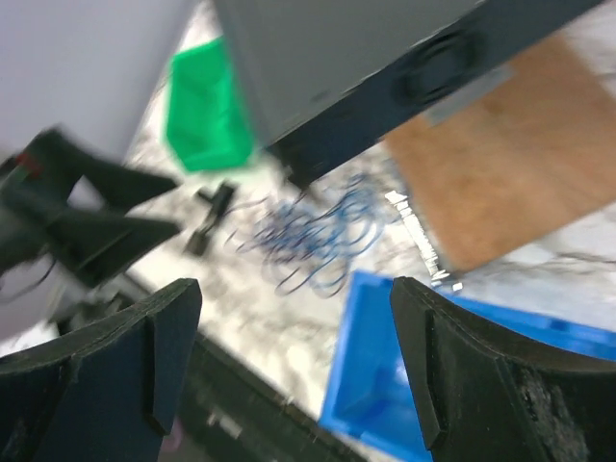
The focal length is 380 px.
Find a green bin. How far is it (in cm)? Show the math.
Position in the image: (208, 135)
Edge pixels: (183, 52), (219, 168)
Apparent size = sqrt((219 - 183)^2 + (168 - 52)^2) = 121 px
Actual size: about 18.9 cm
Depth = focal length * actual size / apparent size = 380 * 18.9 / 121 = 59.4 cm
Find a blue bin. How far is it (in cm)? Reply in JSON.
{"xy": [369, 406], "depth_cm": 39.6}
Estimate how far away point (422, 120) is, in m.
0.460
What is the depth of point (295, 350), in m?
0.504
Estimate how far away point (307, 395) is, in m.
0.487
